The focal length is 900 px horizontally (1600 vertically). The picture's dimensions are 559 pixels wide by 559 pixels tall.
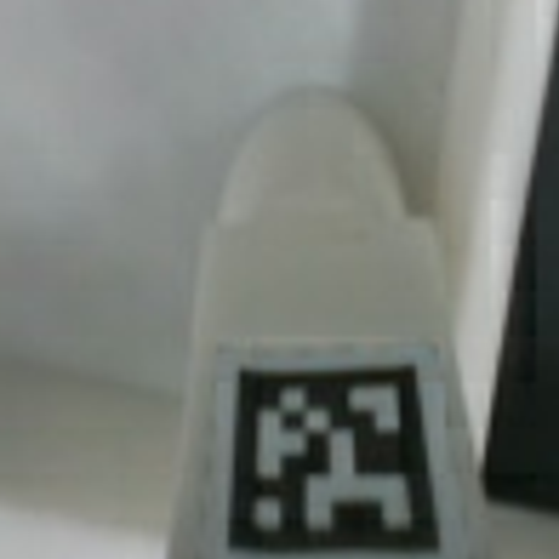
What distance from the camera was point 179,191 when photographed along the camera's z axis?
0.156 m

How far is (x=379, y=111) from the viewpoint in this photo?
155 millimetres

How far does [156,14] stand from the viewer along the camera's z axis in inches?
5.88

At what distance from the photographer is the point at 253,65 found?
0.499 feet

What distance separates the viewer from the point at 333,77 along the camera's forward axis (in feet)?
0.501

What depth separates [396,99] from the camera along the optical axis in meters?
0.154

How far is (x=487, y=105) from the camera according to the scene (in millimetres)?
145

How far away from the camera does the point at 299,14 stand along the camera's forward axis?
15.0cm

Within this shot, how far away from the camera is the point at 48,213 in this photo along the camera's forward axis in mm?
156

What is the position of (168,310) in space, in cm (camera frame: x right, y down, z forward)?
(-1.9, 0.3, 15.4)

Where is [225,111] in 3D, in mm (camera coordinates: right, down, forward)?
(-9, -16, 154)
